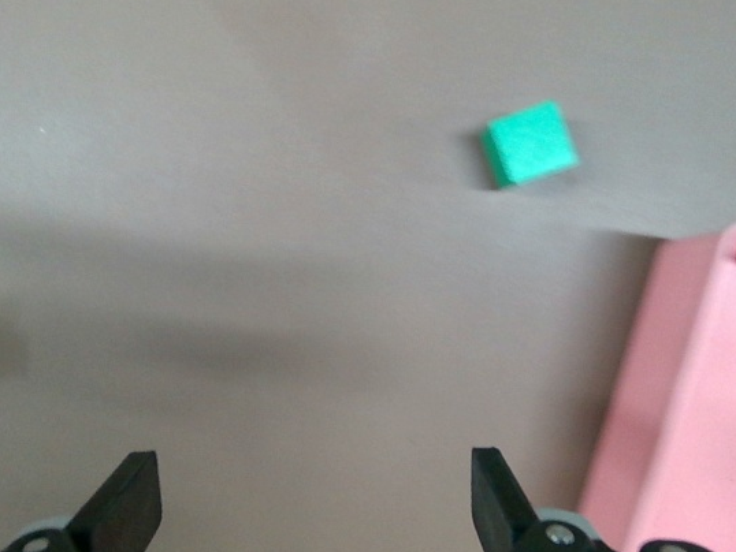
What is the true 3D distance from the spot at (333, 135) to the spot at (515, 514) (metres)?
About 0.368 metres.
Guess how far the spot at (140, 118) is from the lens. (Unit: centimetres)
About 44.5 centimetres.
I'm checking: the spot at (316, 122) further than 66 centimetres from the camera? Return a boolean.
False
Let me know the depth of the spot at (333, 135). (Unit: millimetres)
About 438 millimetres.
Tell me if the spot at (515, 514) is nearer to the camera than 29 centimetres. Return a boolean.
True
